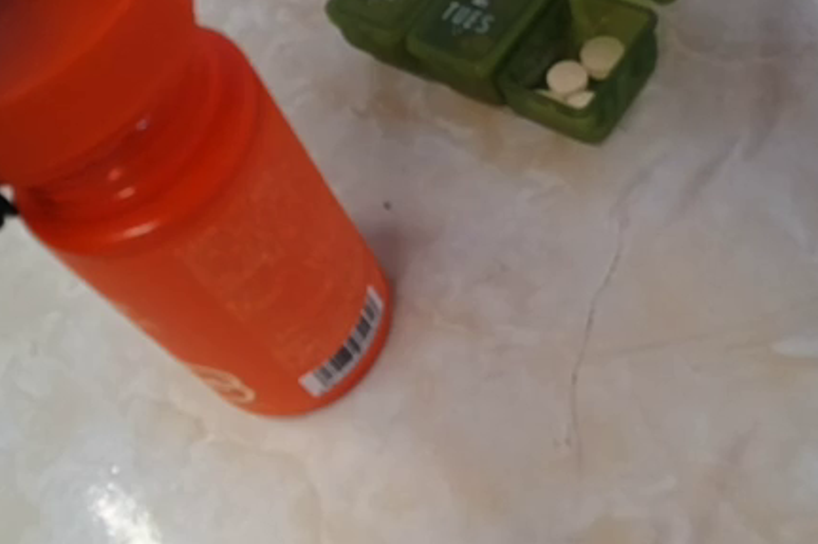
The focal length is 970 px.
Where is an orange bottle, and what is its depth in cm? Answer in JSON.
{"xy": [55, 50], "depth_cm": 13.5}
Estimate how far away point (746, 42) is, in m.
0.259
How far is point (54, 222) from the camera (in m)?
0.161
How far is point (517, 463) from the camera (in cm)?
21.4
